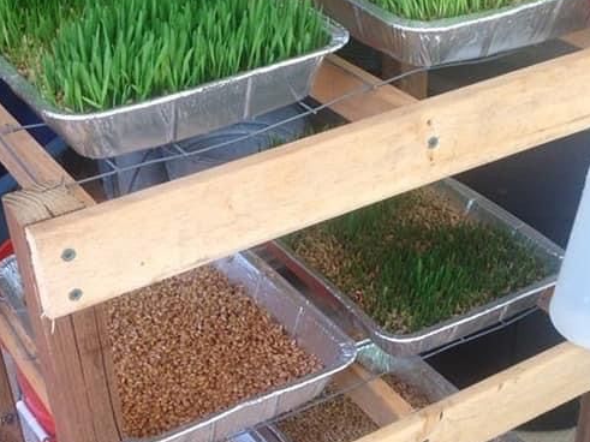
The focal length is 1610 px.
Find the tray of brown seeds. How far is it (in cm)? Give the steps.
Position in the image: (209, 353)
Edges: (18, 310), (353, 346)
Span in the image = sqrt((353 - 18)^2 + (346 - 310)^2) = 337 px
True span ≈ 32.7 cm
Distance = focal length * true span / span in the image = 1610 * 32.7 / 337 = 156.2 cm
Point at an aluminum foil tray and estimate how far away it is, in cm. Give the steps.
Position in the image: (164, 109)
Edges: (23, 99), (308, 91)
Span in the image = sqrt((308 - 23)^2 + (99 - 91)^2) = 285 px
True span ≈ 22.2 cm
Distance = focal length * true span / span in the image = 1610 * 22.2 / 285 = 125.4 cm
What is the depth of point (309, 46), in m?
1.277
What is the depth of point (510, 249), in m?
1.701
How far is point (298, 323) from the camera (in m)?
1.580
